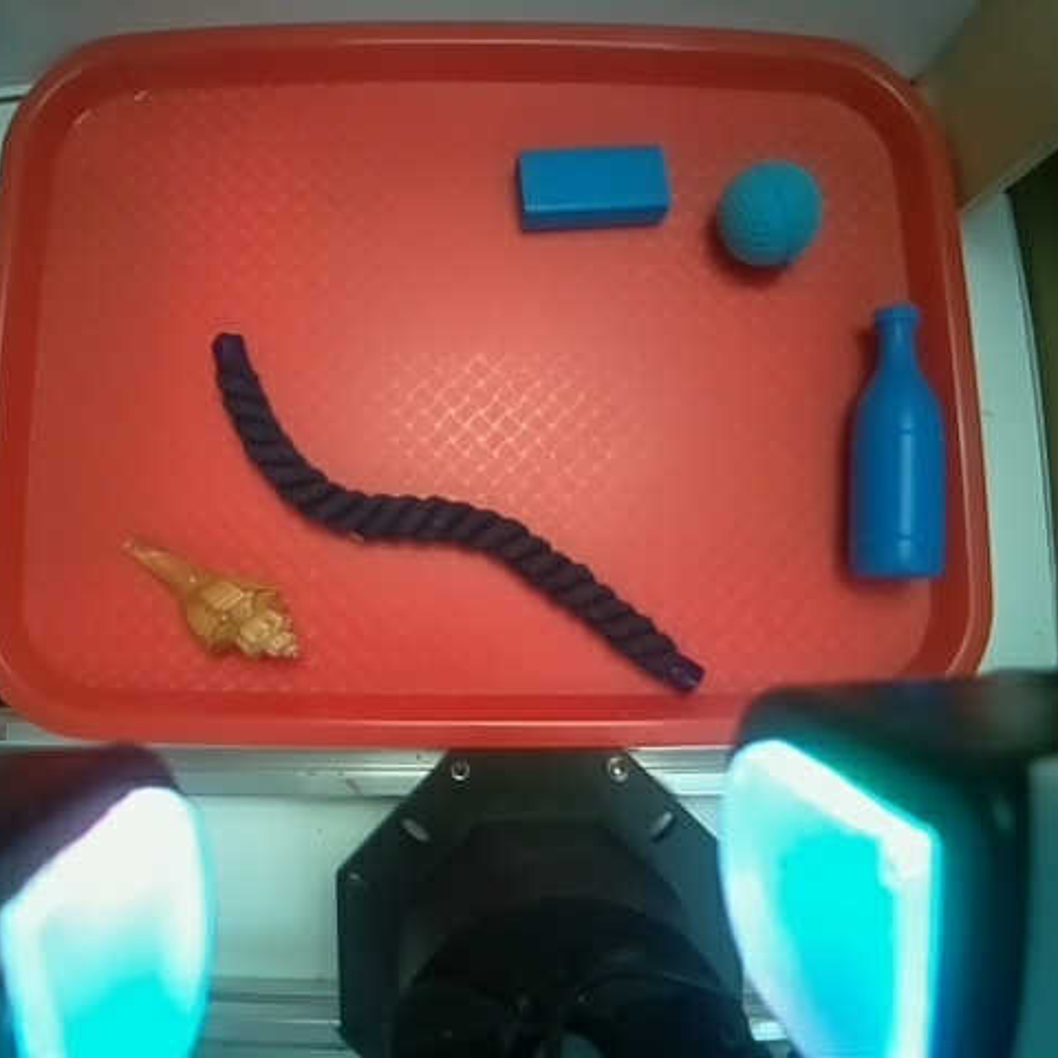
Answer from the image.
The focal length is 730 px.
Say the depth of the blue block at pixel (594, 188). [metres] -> The camera is 0.290 metres from the blue block at pixel (594, 188).
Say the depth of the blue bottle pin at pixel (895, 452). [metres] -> The camera is 0.275 metres from the blue bottle pin at pixel (895, 452).
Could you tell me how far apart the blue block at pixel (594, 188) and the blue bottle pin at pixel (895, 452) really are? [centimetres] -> 15.9 centimetres or so.
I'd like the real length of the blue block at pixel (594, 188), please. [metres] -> 0.061 metres or so.
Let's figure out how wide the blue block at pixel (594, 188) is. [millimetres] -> It's about 32 millimetres across.
